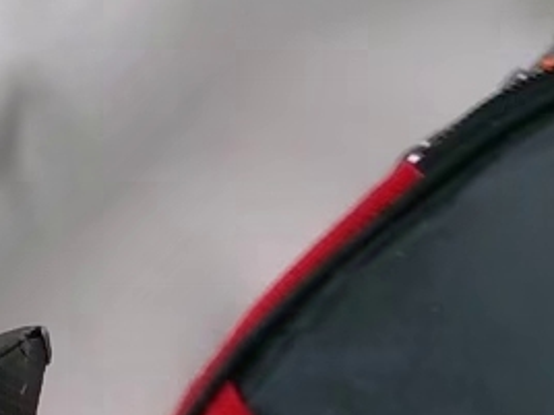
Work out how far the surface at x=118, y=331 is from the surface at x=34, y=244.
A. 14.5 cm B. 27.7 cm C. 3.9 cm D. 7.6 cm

C.

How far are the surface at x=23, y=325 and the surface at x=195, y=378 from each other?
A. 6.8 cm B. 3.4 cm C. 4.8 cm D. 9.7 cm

C.

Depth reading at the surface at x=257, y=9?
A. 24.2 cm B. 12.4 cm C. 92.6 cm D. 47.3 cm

A.

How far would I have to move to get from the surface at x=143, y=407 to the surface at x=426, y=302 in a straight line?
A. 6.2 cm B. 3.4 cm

A.

